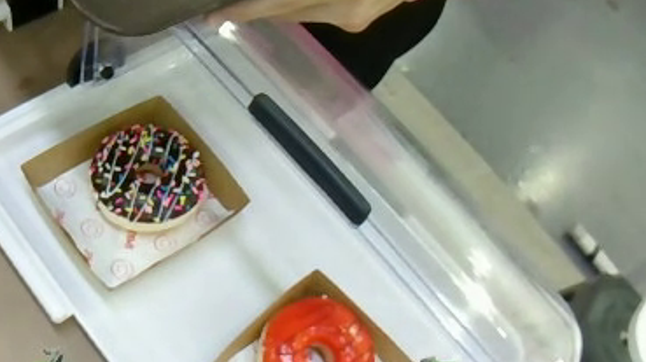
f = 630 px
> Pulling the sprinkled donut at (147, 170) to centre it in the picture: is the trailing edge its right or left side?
left
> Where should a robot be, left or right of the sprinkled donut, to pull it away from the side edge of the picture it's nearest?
right
